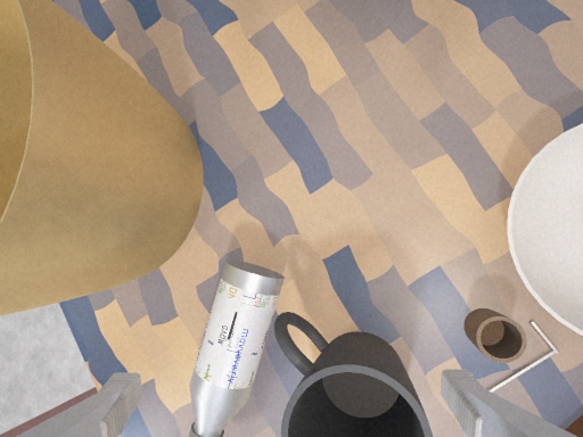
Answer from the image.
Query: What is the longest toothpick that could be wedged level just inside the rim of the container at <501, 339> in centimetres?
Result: 3
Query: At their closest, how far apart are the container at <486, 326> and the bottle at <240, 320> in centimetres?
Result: 16
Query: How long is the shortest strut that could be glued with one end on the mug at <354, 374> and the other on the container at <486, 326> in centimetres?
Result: 6
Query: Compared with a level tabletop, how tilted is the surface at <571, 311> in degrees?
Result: 51
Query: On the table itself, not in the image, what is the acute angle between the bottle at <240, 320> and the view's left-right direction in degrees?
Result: 73
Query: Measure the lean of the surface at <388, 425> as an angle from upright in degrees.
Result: 4
